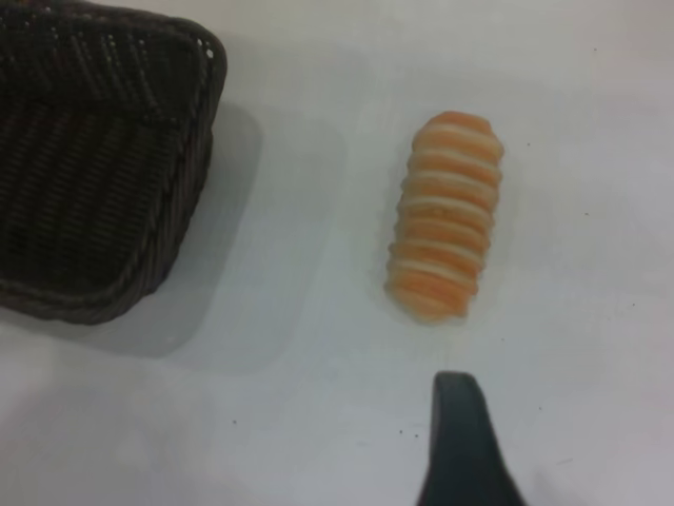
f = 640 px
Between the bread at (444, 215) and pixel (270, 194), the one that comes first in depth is the bread at (444, 215).
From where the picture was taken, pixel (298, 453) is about 40.4 cm away.
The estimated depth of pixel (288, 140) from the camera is 48.8 cm.
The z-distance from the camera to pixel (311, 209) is 46.6 cm.
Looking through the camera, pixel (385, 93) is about 49.6 cm away.
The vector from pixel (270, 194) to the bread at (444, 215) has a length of 13.5 cm.
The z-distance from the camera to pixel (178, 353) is 43.5 cm.
